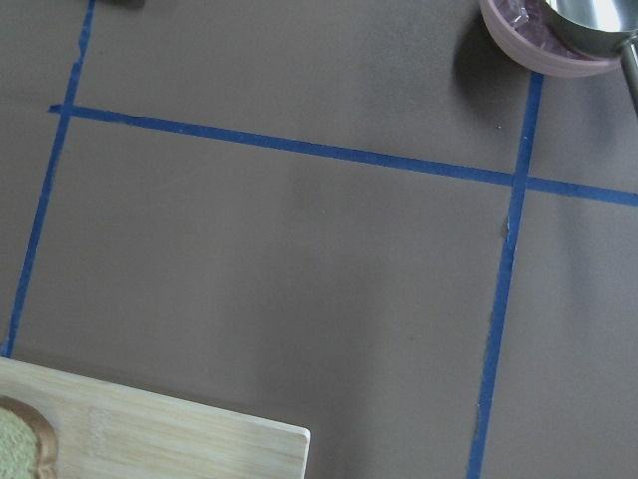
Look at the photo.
Point (308, 40) lies at roughly 41.1 cm from the camera.
Seen from the camera, point (618, 282) lies at a depth of 36.2 cm.
From where the picture was taken, point (615, 141) is about 37.3 cm away.
